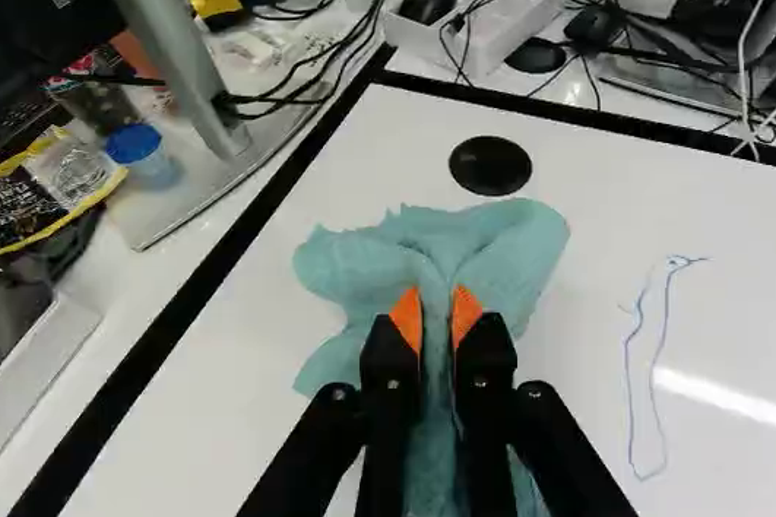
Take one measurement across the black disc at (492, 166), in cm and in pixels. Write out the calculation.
Physical size ~ 8.8 cm
Edge pixels: (449, 166), (531, 166)
Apparent size = 531 - 449 = 82 px
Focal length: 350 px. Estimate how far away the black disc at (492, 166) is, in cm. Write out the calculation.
Depth = focal length * physical size / apparent size = 350 * 8.8 / 82 = 37.6 cm
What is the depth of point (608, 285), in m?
0.298
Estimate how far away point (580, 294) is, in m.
0.294
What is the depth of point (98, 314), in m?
0.332
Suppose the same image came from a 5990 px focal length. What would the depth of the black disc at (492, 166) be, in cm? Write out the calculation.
Depth = focal length * physical size / apparent size = 5990 * 8.8 / 82 = 642.8 cm
